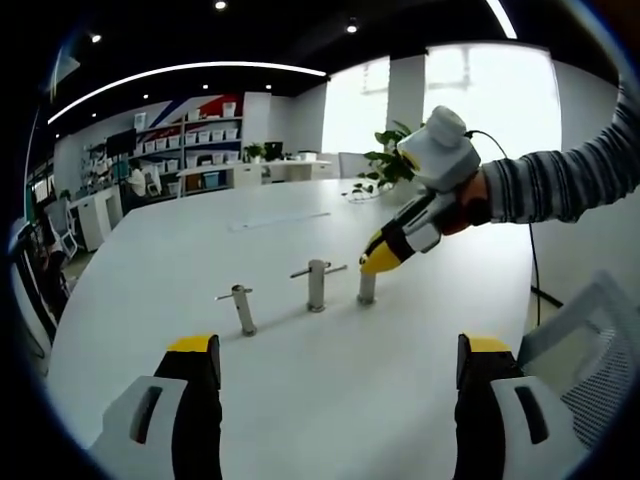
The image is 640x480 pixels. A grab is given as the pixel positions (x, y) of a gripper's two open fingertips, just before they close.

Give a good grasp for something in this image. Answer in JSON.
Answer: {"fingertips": [[230, 307], [258, 313]]}

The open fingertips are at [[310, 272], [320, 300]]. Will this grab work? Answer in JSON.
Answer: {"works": true}

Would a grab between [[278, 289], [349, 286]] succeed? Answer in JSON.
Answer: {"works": true}

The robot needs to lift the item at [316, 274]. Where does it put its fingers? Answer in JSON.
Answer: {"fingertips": [[296, 282], [335, 290]]}

